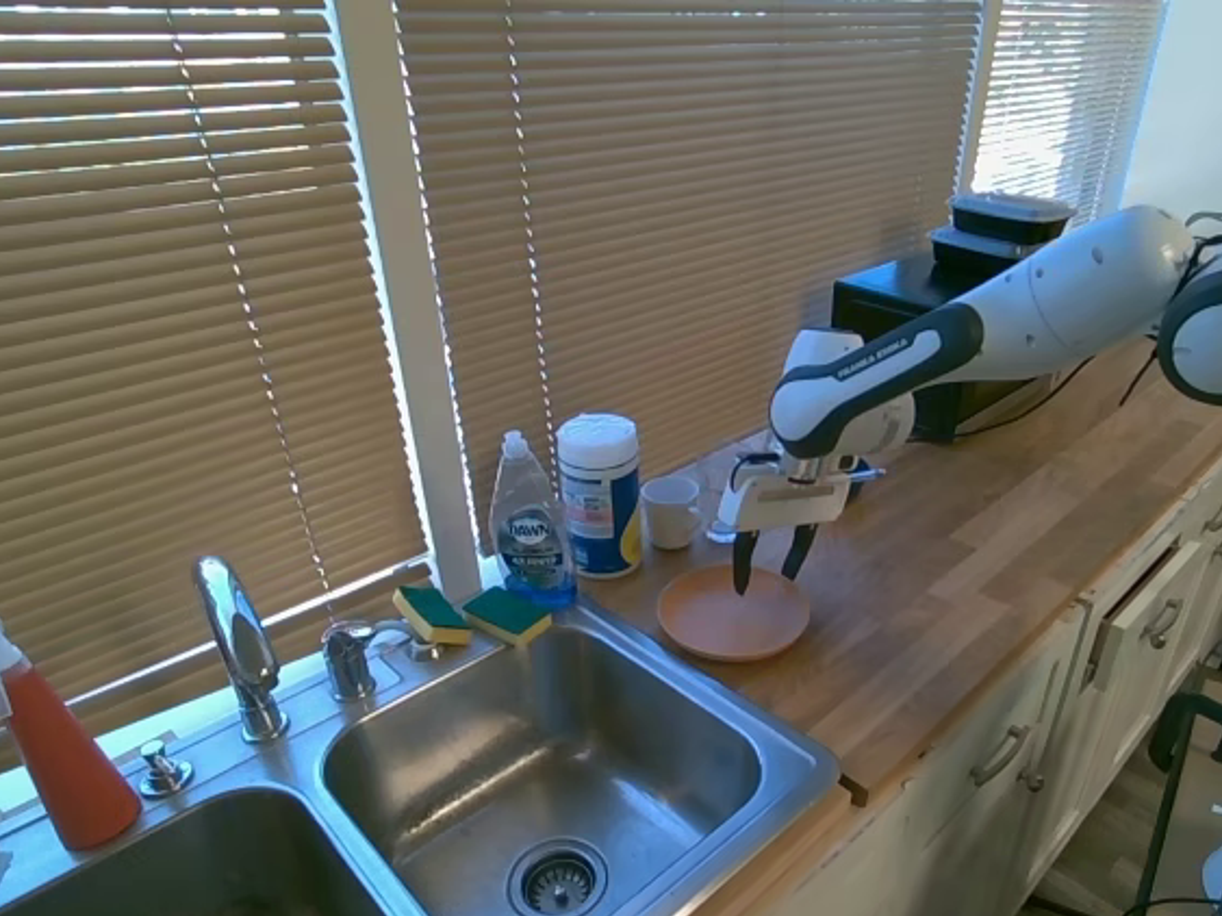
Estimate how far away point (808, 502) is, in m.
1.12
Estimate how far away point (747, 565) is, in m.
1.11
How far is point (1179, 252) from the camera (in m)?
0.71
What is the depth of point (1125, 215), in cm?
72.9
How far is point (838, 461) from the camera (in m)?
1.10
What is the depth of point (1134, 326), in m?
0.75
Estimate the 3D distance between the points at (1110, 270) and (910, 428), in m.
0.30
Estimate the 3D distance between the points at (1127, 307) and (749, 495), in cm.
45.5
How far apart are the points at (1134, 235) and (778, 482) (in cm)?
47.4
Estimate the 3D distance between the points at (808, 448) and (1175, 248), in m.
0.37
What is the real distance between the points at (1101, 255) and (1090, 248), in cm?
1.3
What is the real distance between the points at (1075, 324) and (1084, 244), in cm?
6.7
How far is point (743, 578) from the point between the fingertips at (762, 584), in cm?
5.6
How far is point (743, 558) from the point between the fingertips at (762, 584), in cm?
7.4
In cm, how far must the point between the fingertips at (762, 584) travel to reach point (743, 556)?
7.6
